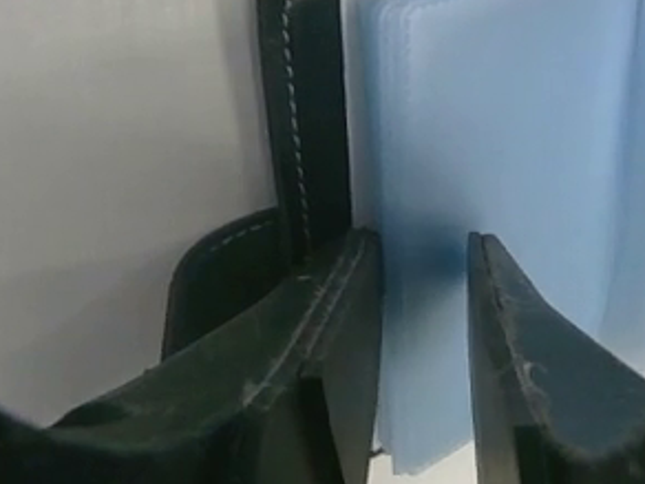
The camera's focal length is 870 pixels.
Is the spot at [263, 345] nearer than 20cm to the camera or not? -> yes
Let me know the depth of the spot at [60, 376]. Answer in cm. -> Roughly 14.1cm.
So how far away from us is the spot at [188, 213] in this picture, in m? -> About 0.137m from the camera.
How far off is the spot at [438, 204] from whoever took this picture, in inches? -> About 5.7in.
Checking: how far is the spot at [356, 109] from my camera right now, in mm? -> Close to 132mm.
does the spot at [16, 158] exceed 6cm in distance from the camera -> yes
